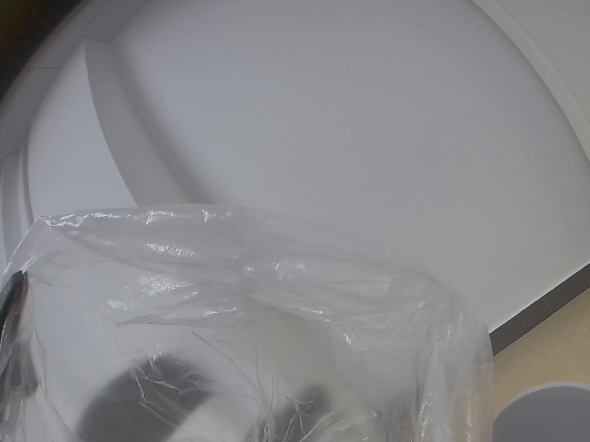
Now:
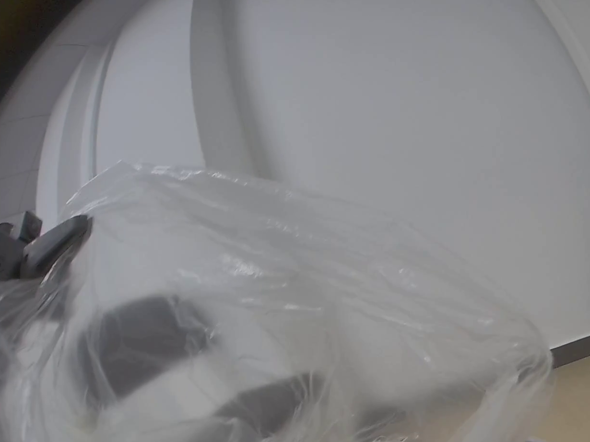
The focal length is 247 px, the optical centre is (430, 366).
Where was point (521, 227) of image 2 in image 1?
[480, 182]
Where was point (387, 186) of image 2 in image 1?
[334, 181]
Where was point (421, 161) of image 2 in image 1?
[360, 146]
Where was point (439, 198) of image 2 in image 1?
[389, 177]
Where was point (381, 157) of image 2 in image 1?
[319, 156]
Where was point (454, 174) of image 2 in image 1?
[397, 149]
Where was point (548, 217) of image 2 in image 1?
[503, 164]
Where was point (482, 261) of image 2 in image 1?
[451, 226]
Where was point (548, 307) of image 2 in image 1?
[530, 253]
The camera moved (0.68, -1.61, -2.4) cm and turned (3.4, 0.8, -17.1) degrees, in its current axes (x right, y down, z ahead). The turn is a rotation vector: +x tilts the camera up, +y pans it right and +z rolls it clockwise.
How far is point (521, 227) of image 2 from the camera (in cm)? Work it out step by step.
Match in image 1: (480, 182)
Lens distortion: too large to triangulate
Estimated depth ≈ 73.9 cm
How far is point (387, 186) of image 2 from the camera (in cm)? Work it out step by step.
Match in image 1: (334, 181)
Lens distortion: too large to triangulate
Estimated depth ≈ 67.4 cm
